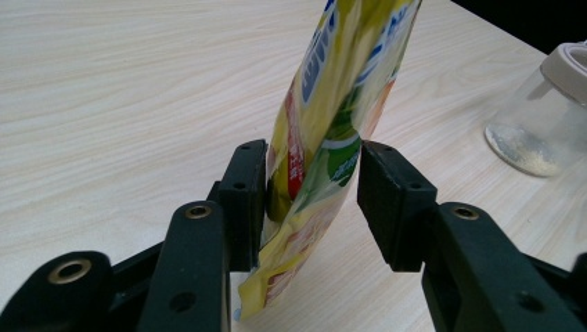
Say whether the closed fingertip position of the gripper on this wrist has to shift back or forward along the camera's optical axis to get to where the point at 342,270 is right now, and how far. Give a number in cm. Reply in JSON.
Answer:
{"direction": "forward", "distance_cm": 7.7}

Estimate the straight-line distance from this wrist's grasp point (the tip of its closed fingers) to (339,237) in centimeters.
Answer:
10.5

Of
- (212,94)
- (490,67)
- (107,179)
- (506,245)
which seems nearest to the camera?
(506,245)

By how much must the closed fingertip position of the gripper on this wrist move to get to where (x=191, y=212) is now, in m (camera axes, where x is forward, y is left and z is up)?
(-0.038, 0.035, -0.009)

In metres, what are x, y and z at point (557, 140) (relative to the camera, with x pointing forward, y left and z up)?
(0.254, -0.225, 0.022)

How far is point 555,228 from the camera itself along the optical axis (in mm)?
245

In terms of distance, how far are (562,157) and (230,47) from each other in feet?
1.089

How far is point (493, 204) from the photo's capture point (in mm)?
249

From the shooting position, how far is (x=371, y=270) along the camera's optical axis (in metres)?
0.192

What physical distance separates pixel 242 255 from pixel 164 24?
32.8cm

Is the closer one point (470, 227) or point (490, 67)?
point (470, 227)

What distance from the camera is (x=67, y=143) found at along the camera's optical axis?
0.209 m

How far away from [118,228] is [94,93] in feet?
0.426

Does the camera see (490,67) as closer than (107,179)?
No

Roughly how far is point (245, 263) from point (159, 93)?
0.721 feet

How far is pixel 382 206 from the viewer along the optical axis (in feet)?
0.292

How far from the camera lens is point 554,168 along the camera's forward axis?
0.888ft

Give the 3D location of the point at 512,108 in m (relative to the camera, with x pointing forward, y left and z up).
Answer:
(0.275, -0.203, 0.053)

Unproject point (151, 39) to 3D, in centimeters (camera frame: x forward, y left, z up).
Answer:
(30.5, 14.5, 13.0)

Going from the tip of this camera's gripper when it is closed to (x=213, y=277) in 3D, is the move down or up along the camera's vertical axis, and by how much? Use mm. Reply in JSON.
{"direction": "down", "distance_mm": 18}

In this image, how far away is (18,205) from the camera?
17.6 centimetres

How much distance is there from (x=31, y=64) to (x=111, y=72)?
0.061 meters

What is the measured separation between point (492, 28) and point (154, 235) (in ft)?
2.008

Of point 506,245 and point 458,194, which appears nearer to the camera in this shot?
point 506,245

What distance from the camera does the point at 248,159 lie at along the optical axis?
95 mm

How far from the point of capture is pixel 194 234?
66 millimetres

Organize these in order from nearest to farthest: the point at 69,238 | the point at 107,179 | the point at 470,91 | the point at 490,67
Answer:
the point at 69,238 < the point at 107,179 < the point at 470,91 < the point at 490,67
